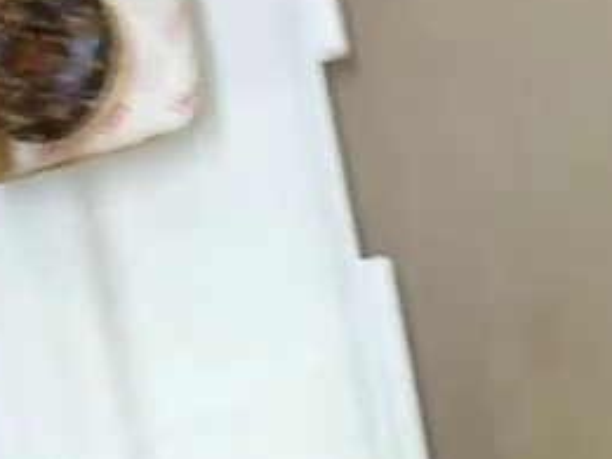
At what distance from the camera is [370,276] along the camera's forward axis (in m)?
0.400

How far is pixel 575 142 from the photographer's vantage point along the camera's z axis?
40.1cm

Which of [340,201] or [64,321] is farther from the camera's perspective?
[64,321]

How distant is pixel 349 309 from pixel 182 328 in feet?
0.298

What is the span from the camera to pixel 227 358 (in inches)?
17.26

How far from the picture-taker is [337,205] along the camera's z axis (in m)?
0.414

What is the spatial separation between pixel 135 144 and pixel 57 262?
0.085 meters

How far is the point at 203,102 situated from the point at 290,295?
0.358 ft

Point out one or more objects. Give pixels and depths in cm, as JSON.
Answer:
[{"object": "chocolate donut", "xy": [38, 55], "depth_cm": 43.6}]

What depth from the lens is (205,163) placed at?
440 mm

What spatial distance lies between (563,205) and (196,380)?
20.8 cm

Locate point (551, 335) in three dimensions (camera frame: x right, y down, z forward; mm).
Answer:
(120, 51, 403)

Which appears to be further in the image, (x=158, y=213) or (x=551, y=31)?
(x=158, y=213)

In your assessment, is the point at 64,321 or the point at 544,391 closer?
the point at 544,391

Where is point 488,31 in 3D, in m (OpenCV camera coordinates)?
(0.090, -0.099, 0.410)

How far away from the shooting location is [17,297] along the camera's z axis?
18.55 inches

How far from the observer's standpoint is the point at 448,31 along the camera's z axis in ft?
1.362

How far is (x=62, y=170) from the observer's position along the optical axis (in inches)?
18.17
